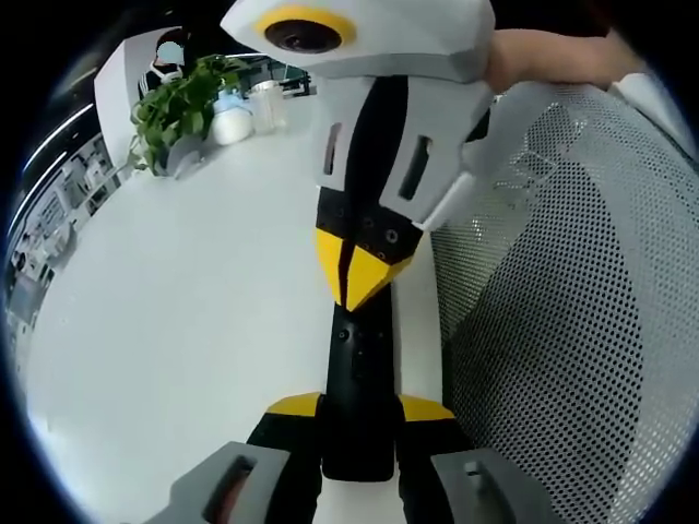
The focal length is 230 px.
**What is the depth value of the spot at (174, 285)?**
0.178 m

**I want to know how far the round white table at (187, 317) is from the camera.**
0.158 m

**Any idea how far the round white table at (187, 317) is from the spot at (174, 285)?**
0.051 m

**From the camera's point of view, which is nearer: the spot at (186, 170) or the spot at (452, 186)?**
The spot at (452, 186)

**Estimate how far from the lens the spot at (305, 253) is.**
0.198 m

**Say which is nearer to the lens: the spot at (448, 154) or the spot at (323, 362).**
The spot at (448, 154)

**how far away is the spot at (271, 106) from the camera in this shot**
0.408 m

